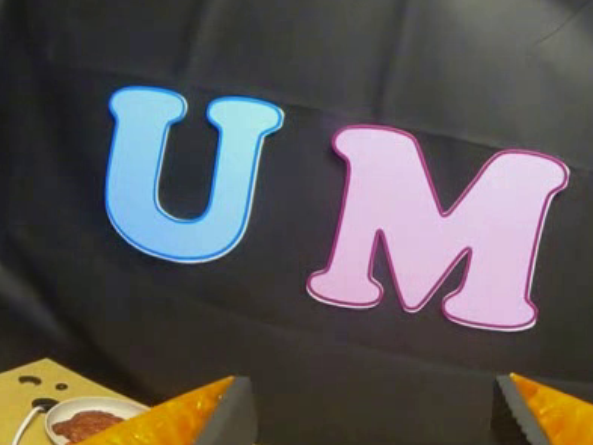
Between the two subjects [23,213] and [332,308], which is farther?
[23,213]

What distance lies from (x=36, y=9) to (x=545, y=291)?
1.199 meters

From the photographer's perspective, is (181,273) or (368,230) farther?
(181,273)

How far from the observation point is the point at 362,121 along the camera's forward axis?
0.717 metres

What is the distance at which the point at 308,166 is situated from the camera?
744 mm

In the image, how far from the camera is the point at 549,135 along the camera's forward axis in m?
0.636

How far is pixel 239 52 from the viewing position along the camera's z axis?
771 mm

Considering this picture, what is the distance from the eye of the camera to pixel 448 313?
69.6cm

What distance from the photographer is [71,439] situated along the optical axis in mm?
659

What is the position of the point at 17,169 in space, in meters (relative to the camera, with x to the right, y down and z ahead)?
(-0.610, -0.113, 0.944)

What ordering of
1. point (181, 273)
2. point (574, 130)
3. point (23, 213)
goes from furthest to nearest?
1. point (23, 213)
2. point (181, 273)
3. point (574, 130)

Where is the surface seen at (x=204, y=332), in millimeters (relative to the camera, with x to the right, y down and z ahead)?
(-162, 215, 821)

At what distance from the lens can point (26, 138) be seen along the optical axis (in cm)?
92.9

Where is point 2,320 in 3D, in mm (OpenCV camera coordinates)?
(-706, 274, 1003)

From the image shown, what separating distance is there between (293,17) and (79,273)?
66.8 cm

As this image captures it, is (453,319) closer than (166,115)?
Yes

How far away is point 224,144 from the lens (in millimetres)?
783

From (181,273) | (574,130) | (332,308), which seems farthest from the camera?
(181,273)

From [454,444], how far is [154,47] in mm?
936

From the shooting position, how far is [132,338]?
875 mm

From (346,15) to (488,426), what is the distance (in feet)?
2.587

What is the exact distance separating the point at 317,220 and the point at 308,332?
0.664 ft

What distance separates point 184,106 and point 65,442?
0.664 metres
